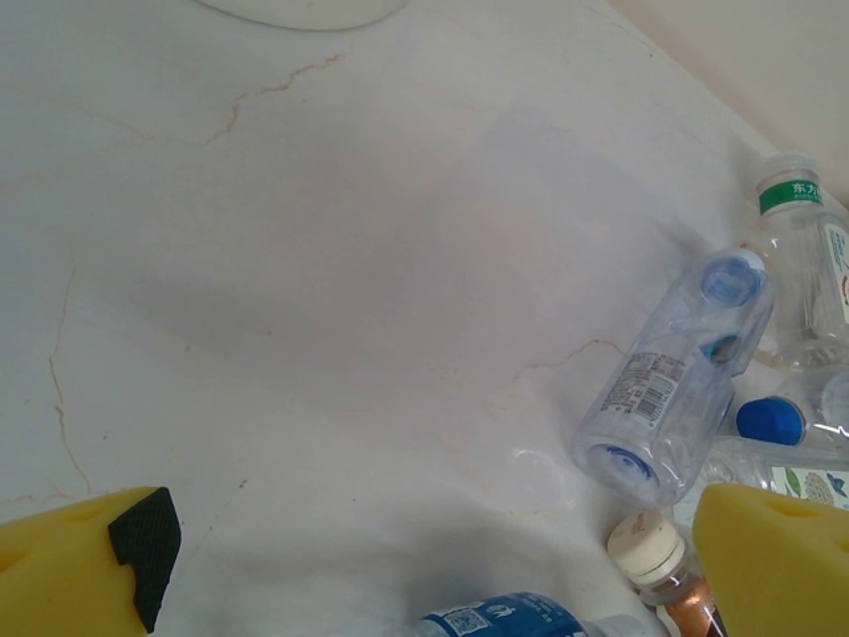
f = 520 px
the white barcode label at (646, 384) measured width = 0.025 m.
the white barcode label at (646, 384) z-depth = 0.240 m.
